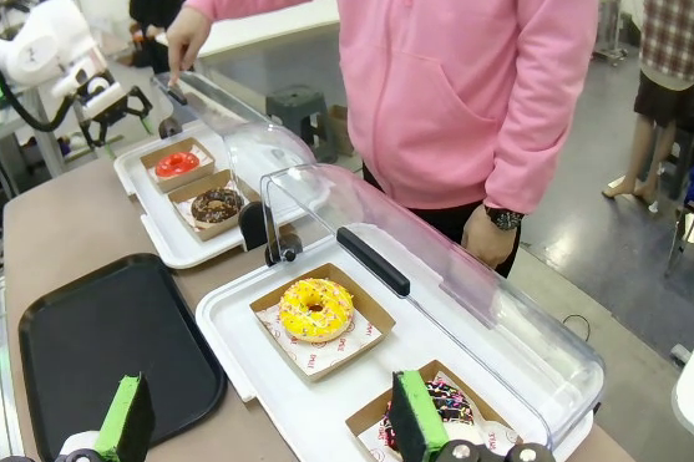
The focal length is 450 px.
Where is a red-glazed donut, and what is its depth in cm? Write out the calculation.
Pixel: (178, 163)
Edge pixels: (156, 169), (198, 158)
Size in pixels = √((198 - 156)² + (169 - 158)²) = 43 px
Real size ≈ 8.5 cm
Depth = focal length · real size / size in pixels = 450 · 8.5 / 43 = 89.0 cm
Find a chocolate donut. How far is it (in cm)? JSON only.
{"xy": [214, 206], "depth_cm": 74.1}
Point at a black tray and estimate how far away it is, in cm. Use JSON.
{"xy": [120, 321], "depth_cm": 62.7}
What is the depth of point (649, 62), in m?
1.364
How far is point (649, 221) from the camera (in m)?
1.659
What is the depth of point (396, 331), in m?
0.530
